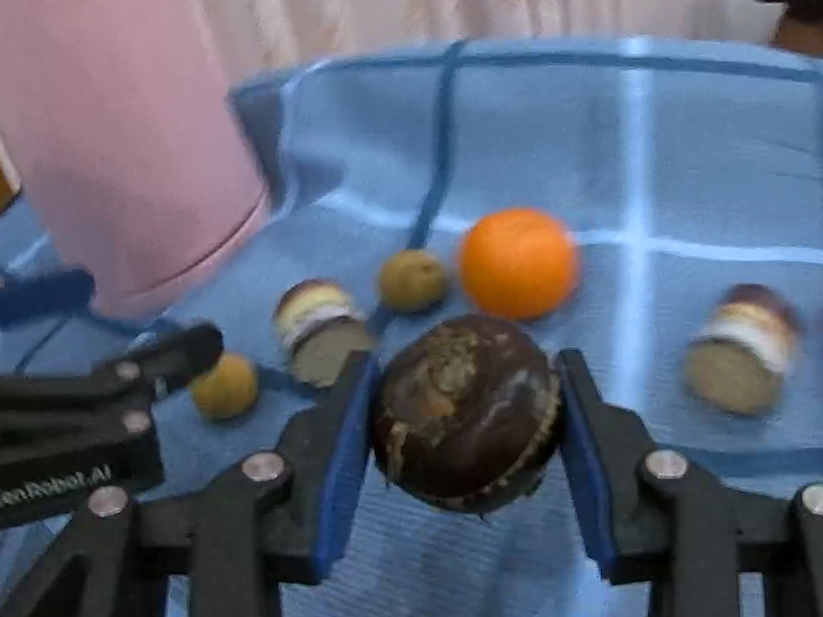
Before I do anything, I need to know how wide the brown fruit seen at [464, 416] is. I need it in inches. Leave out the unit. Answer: 1.5
